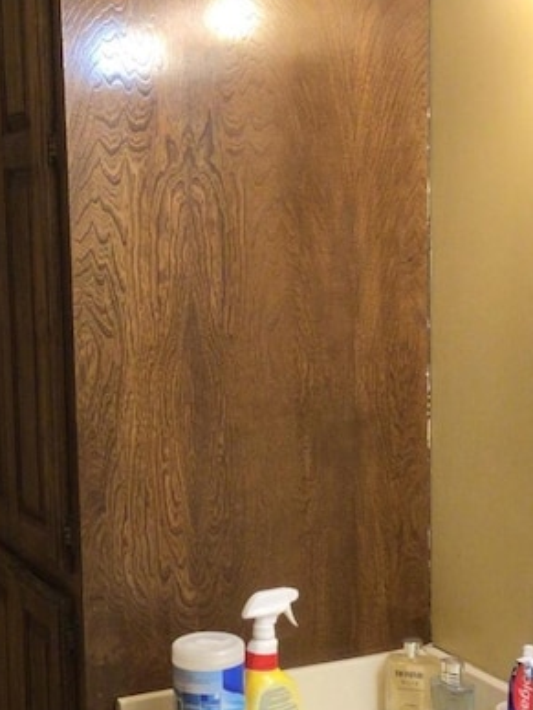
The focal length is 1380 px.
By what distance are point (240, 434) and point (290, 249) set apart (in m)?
0.28

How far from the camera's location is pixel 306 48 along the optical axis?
201cm

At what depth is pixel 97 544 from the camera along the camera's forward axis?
6.30 feet

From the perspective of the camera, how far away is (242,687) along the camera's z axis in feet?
5.99

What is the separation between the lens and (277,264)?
2.01 metres

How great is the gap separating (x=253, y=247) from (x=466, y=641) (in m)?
0.68

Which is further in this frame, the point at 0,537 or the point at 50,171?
the point at 0,537

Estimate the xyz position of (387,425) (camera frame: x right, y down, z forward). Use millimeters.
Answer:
(184, 108, 2110)

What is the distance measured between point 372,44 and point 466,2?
148 mm

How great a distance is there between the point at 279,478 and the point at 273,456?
0.03m

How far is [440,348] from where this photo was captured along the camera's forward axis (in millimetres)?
2106

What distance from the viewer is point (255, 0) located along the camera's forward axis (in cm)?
197

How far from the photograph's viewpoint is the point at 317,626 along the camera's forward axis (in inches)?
81.6

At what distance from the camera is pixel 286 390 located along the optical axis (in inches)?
79.9

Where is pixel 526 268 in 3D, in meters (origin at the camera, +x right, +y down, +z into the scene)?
(0.36, -0.12, 1.90)

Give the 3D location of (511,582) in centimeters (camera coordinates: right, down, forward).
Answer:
(35, 33, 197)

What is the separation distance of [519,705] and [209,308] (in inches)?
27.1

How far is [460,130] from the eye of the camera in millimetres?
2030

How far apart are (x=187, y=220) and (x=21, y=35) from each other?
1.26 ft
